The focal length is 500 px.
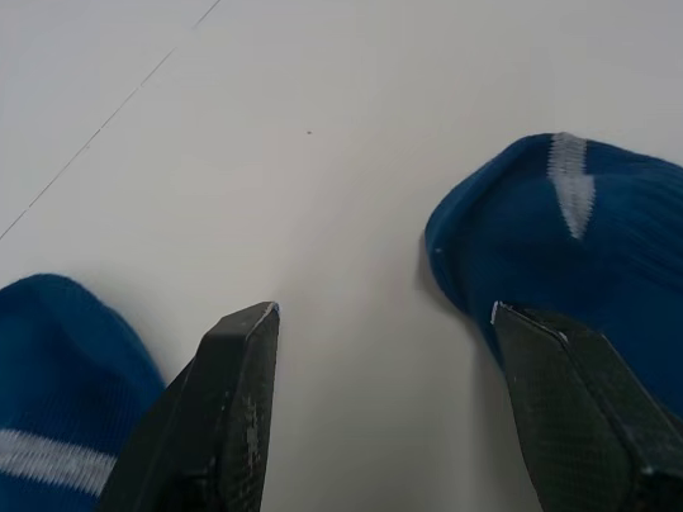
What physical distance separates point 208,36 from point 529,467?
0.207 metres

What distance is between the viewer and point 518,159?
0.114 metres

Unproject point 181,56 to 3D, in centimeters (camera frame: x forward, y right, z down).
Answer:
(21.1, -6.7, -8.4)

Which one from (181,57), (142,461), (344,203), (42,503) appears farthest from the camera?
(181,57)

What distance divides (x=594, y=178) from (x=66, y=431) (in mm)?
120

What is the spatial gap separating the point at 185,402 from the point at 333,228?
0.081 m

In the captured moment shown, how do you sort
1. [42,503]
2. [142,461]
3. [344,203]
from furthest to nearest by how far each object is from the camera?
[344,203]
[42,503]
[142,461]

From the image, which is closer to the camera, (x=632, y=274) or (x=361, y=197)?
(x=632, y=274)

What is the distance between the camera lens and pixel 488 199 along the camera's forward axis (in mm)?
111

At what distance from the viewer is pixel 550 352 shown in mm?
73

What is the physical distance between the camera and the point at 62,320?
0.110 m

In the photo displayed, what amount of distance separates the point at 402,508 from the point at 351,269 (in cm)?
5.9

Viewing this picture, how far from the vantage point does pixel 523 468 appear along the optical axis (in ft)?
0.313

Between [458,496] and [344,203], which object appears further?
[344,203]

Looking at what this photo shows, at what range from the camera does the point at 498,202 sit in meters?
0.110

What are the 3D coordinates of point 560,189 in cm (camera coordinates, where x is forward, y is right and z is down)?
(10.5, 4.6, -1.4)

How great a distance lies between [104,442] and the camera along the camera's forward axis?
96 mm

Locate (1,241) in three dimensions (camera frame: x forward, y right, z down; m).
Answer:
(0.166, -0.113, -0.005)

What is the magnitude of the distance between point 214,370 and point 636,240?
3.32 inches

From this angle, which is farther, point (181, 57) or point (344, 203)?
point (181, 57)

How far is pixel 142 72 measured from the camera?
0.209 metres

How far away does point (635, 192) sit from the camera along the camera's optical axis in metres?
0.101

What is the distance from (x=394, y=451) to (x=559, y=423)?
0.039m
